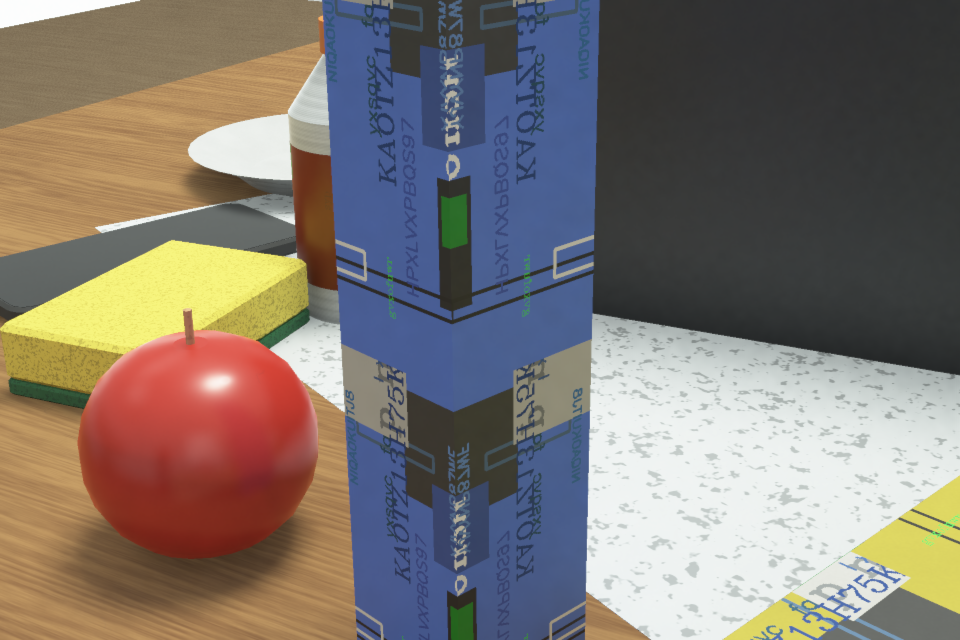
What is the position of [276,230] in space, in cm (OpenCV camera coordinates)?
(-9.8, -4.3, 64.1)

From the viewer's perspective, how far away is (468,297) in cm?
27.8

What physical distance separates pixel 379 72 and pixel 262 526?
0.498 ft

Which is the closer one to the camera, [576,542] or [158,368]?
[576,542]

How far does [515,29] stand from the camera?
26.6 centimetres

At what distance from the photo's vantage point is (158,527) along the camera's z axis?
14.18 inches

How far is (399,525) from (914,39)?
27.1 centimetres

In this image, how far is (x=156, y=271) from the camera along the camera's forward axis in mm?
532

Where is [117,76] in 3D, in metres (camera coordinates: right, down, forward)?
(-1.277, -0.858, 4.687)

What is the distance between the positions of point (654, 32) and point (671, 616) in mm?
240

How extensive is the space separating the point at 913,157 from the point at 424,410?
0.862 ft

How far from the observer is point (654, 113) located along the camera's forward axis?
0.52m

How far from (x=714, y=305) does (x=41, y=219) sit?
36.0 centimetres

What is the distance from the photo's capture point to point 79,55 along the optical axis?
5055mm

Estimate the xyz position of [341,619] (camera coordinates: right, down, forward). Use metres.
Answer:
(-0.037, 0.081, 0.358)

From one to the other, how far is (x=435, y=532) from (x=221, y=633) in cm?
8.5

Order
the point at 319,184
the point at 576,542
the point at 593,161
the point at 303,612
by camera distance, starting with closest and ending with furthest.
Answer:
the point at 593,161 → the point at 576,542 → the point at 303,612 → the point at 319,184

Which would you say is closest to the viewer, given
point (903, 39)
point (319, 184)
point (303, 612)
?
point (303, 612)

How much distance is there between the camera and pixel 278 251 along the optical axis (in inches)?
24.65

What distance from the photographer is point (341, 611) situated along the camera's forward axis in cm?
36.2

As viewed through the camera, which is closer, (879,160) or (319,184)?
(879,160)

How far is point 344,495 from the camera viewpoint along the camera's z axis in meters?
0.42

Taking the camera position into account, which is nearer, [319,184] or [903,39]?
[903,39]
